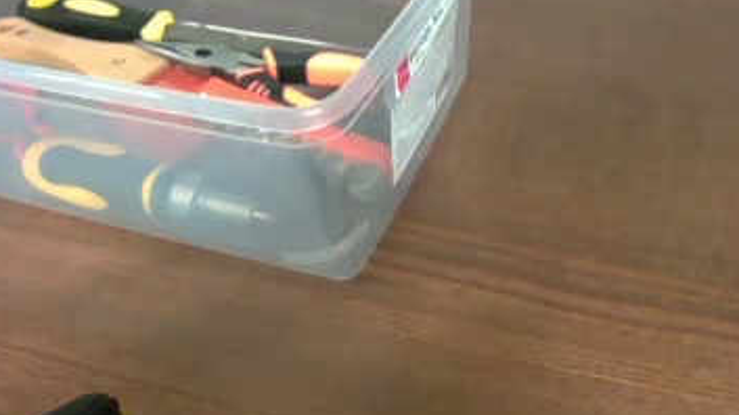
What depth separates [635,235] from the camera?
0.289 meters

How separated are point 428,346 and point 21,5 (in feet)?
1.137

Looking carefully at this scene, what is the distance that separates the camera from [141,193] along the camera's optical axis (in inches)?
11.72

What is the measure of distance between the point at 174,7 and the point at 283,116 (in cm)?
25.8

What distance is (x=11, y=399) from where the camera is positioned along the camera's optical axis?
0.275 metres

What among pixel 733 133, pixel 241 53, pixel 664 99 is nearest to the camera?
pixel 733 133

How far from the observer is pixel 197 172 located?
267 millimetres

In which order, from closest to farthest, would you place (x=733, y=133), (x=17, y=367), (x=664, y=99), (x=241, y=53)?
(x=17, y=367)
(x=733, y=133)
(x=664, y=99)
(x=241, y=53)

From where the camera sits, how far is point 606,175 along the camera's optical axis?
0.317m

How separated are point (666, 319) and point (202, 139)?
18.9cm

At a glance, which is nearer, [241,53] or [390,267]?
[390,267]

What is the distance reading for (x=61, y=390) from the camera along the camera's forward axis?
275 millimetres

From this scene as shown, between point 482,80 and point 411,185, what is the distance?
9.2 centimetres

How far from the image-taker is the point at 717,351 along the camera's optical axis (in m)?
0.246

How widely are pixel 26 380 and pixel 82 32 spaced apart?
0.749 ft

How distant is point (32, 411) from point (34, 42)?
239mm

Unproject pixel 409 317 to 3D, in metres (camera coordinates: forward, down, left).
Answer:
(0.276, 0.044, -0.017)

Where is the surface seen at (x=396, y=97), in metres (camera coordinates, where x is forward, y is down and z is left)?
(0.262, -0.043, -0.011)

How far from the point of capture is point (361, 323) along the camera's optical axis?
0.909ft

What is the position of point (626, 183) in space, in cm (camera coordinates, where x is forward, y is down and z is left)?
(31.2, -1.1, -12.3)

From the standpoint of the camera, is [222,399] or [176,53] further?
[176,53]

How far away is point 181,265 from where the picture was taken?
1.022 ft

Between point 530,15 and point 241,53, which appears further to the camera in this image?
point 530,15
